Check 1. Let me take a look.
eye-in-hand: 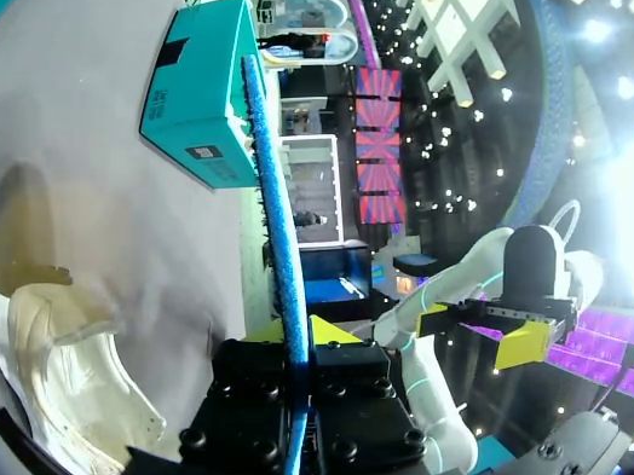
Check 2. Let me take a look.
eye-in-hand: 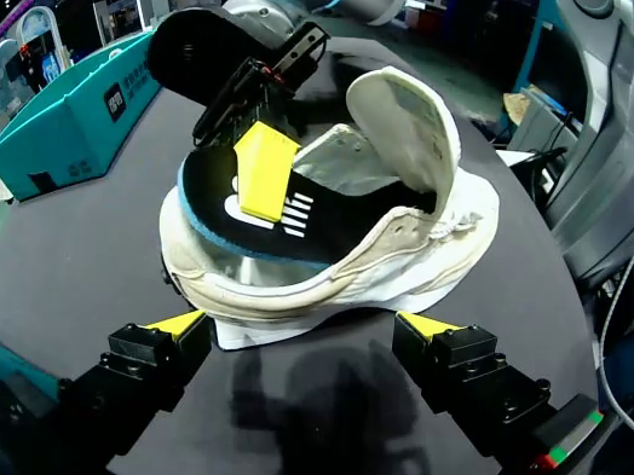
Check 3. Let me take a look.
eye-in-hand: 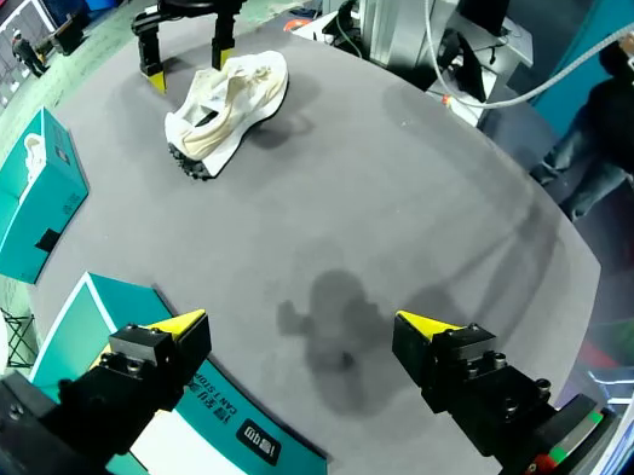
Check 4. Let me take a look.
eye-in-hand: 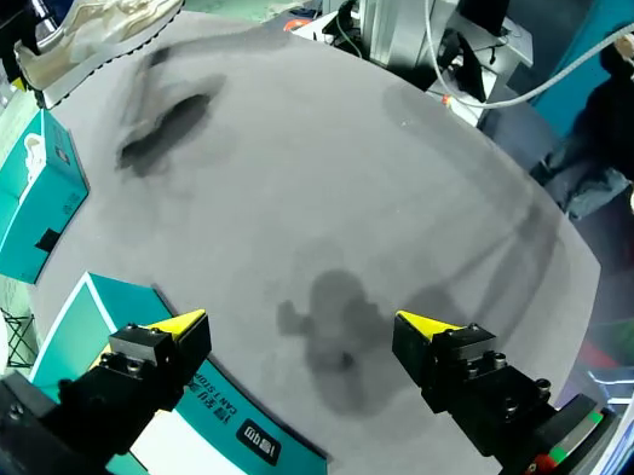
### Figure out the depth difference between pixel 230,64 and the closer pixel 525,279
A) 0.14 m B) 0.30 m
A)

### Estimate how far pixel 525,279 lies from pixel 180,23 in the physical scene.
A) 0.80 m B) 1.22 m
B)

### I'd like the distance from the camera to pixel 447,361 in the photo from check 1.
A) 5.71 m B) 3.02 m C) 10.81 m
A)

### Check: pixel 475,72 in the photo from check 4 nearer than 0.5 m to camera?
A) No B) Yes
A)

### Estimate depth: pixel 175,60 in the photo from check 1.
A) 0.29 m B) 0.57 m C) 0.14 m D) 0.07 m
A)

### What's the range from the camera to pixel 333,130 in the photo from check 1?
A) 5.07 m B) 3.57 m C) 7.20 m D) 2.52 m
C)

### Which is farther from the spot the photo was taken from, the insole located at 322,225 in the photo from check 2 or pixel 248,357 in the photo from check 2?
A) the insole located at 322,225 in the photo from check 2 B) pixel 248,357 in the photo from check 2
B)

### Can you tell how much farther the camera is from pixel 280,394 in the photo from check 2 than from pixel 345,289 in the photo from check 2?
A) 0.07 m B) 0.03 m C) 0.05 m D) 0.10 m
B)

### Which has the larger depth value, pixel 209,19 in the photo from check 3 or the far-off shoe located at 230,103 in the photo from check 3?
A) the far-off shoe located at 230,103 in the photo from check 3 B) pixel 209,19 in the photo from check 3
B)

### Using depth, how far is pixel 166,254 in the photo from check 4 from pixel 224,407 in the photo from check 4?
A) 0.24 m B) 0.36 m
A)

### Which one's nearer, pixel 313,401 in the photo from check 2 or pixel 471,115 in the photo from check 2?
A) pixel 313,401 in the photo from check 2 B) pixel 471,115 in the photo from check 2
A)

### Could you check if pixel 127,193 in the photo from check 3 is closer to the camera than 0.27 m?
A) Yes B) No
B)

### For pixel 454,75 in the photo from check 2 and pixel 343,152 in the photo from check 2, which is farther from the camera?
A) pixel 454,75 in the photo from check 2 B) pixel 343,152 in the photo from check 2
A)

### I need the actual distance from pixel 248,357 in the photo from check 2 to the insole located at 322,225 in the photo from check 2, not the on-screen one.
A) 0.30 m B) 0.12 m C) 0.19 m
B)

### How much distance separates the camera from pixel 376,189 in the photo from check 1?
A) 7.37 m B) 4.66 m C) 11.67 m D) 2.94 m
A)

